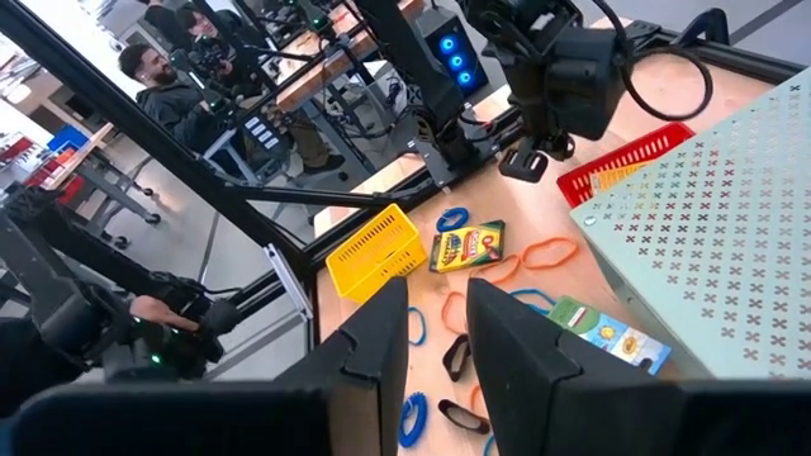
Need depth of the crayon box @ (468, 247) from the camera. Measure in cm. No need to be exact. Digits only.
60
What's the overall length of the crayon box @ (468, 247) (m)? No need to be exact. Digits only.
0.12
